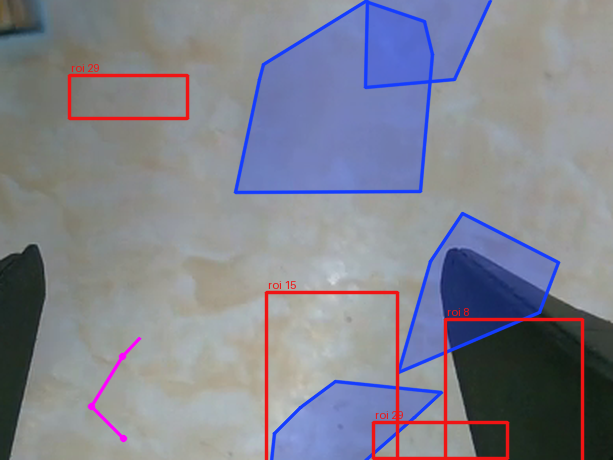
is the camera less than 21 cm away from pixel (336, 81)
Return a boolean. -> false
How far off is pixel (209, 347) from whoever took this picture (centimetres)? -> 33.1 cm
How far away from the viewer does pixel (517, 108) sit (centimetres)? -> 36.2 cm
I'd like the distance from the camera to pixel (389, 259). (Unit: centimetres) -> 35.3 cm
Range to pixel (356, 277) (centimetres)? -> 34.9 cm
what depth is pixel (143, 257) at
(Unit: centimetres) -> 31.5 cm
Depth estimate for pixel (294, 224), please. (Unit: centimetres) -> 33.4 cm
